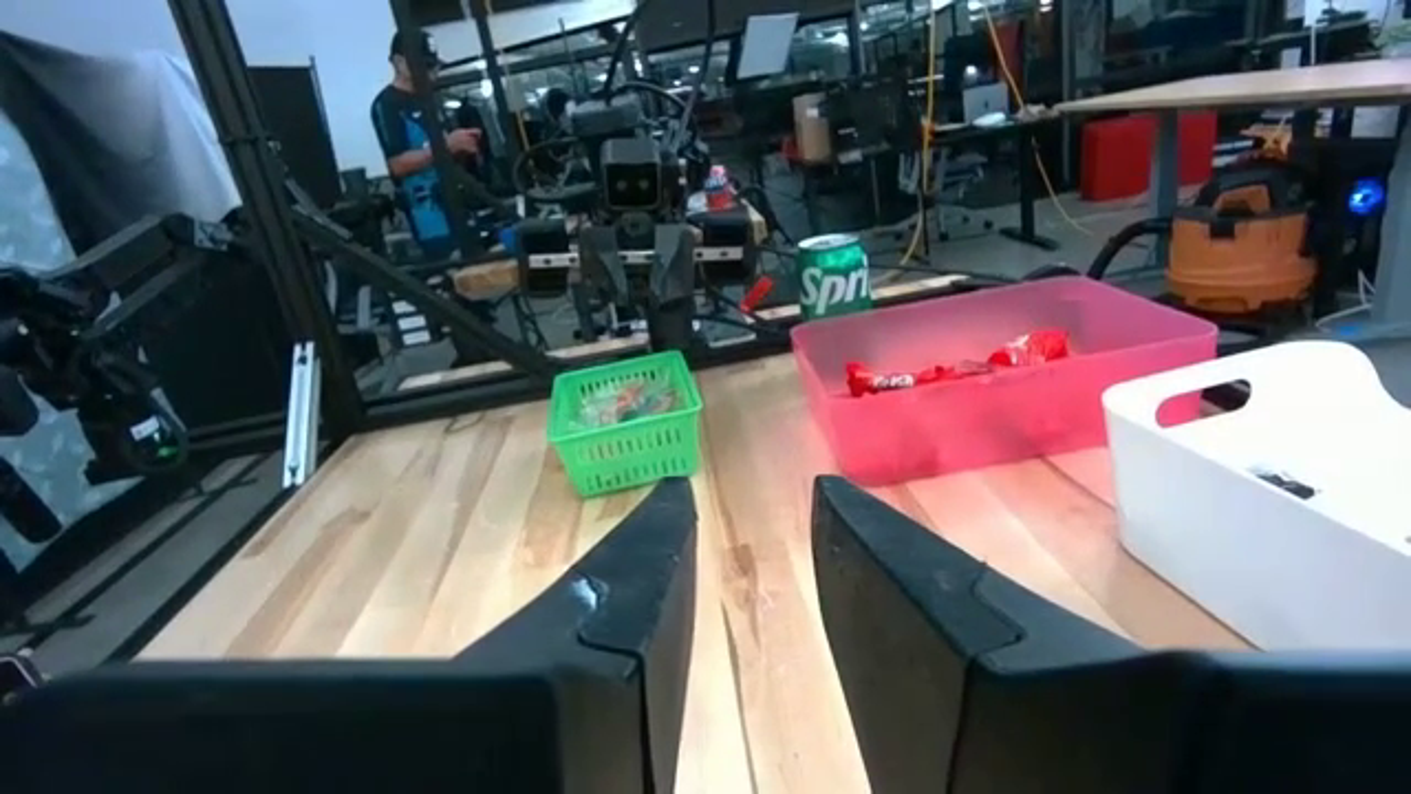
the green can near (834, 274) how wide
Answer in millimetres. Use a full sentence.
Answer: Side to side, the width of the green can near (834, 274) is about 59 mm.
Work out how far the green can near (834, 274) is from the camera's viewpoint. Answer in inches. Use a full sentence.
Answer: The depth of the green can near (834, 274) is 24.6 in.
